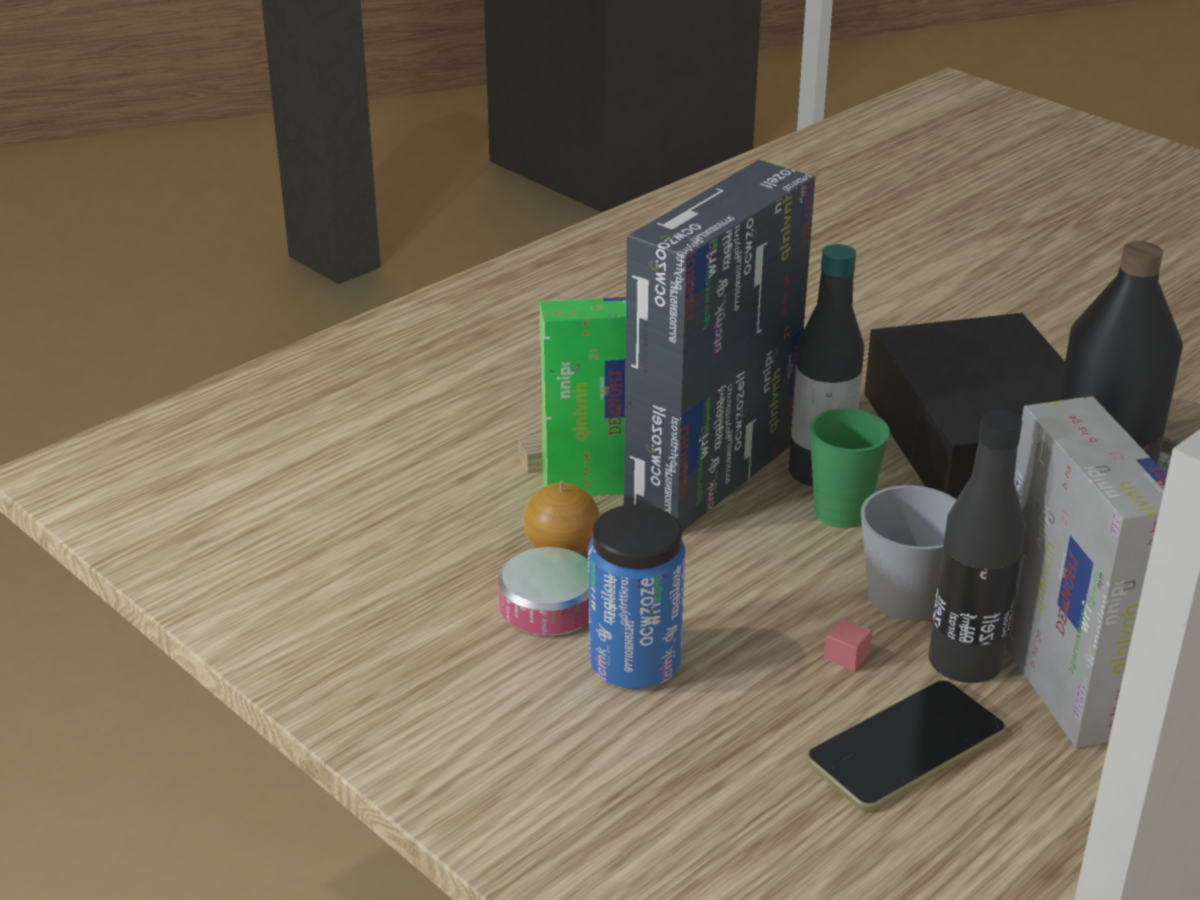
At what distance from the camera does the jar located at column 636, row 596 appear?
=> About 4.4 ft
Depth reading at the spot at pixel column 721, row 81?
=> About 12.5 ft
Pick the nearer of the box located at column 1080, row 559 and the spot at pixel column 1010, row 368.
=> The box located at column 1080, row 559
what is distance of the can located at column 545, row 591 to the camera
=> About 4.7 ft
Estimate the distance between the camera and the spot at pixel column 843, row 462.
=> About 5.0 ft
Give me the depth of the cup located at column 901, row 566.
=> About 4.7 ft
